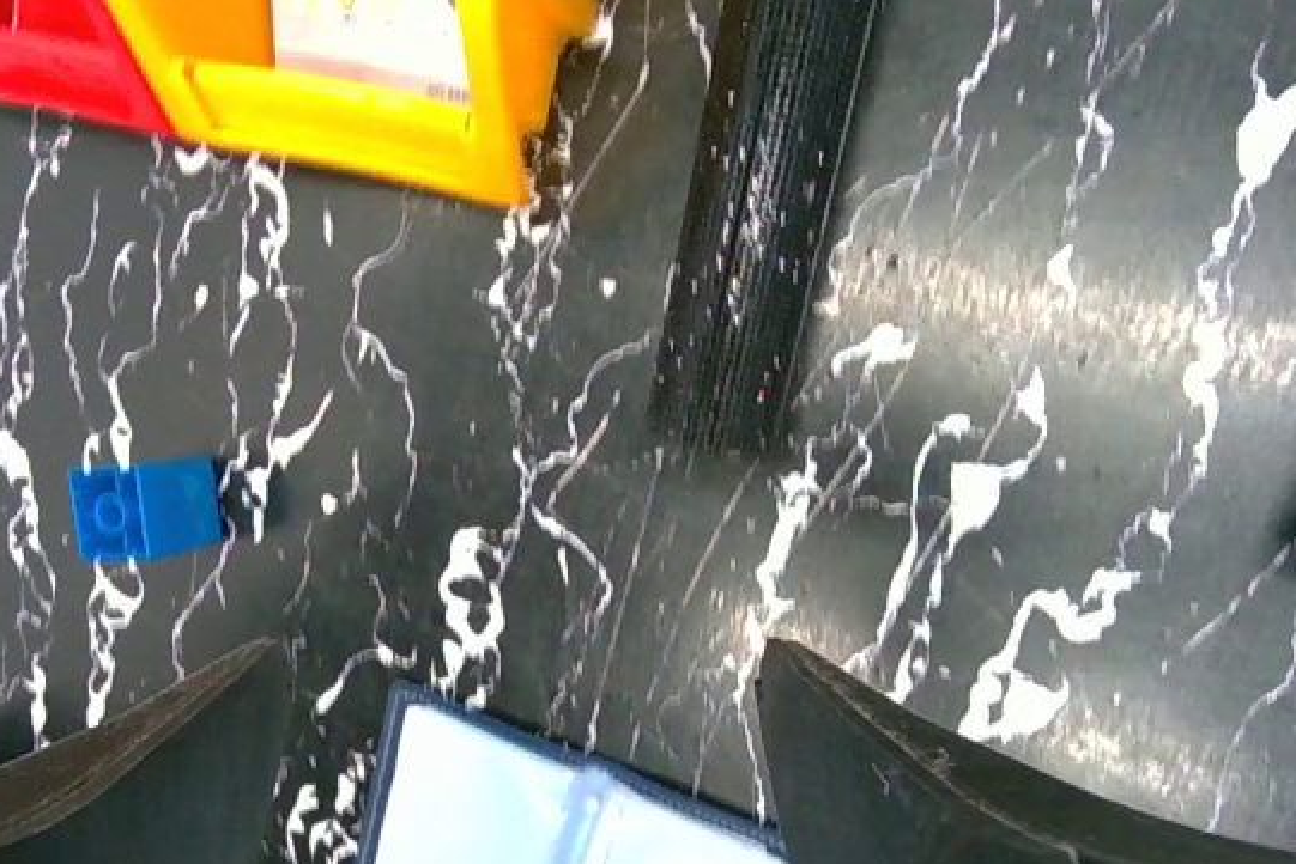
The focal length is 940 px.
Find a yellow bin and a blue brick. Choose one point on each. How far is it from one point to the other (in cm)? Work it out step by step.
Yellow bin: at (389, 68), depth ≈ 29.2 cm
Blue brick: at (149, 510), depth ≈ 31.9 cm
Offset across the image ≈ 16.2 cm
Depth offset = 31.9 - 29.2 = 2.7 cm
Total distance = sqrt(offset across the image^2 + depth offset^2) = sqrt(16.2^2 + 2.7^2) = 16.4 cm
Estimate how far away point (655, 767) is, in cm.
30.9
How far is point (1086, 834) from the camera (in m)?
0.076
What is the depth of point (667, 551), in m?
0.296
